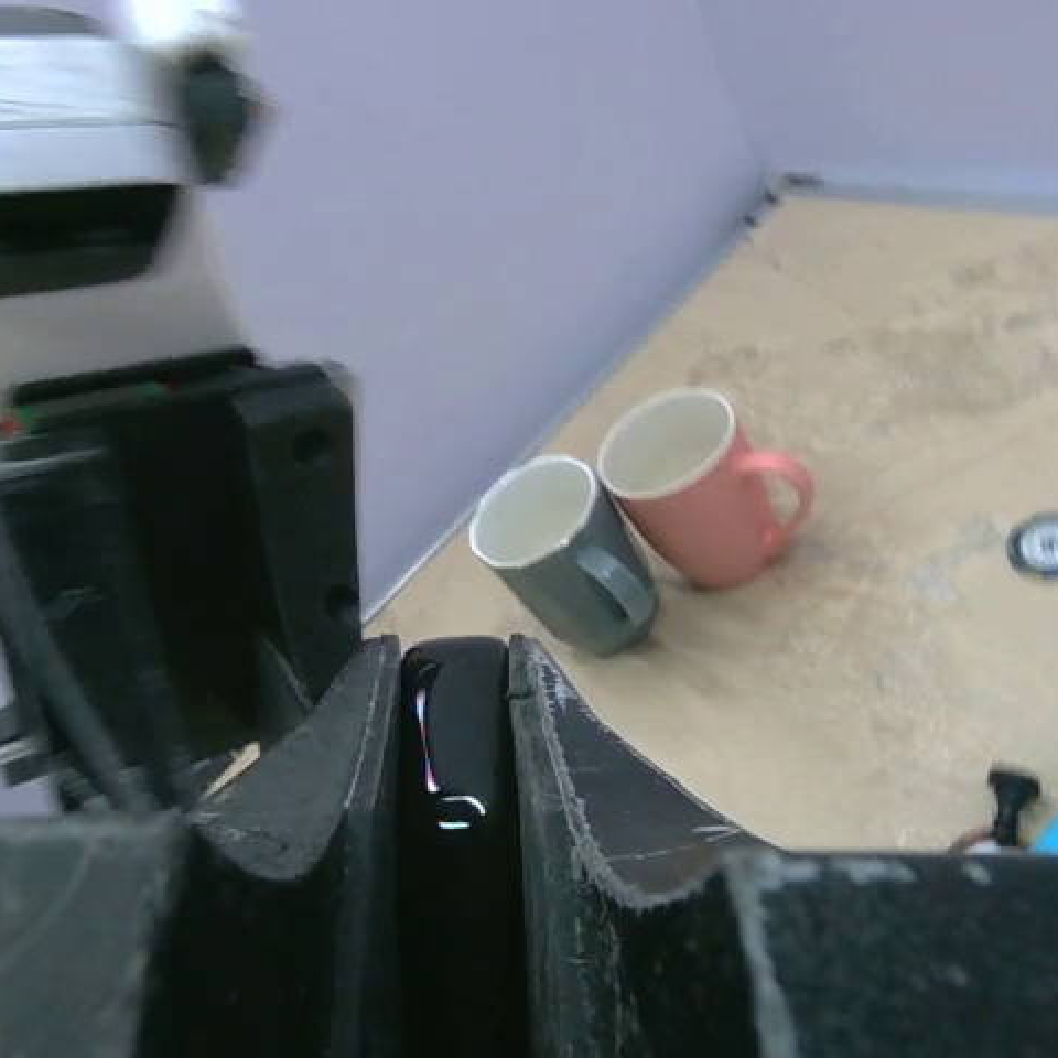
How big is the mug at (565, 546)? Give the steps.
True span ≈ 12.4 cm
Edge pixels: (501, 479), (646, 630)
Apparent span = √((646 - 501)² + (630 - 479)²) = 209 px
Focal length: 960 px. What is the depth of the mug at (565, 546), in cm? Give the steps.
Depth = focal length · true span / apparent span = 960 · 12.4 / 209 = 57.0 cm
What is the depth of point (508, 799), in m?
0.101
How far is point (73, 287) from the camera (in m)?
0.164
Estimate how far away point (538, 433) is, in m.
0.846
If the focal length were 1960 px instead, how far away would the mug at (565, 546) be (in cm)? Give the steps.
Depth = focal length · true span / apparent span = 1960 · 12.4 / 209 = 116.3 cm
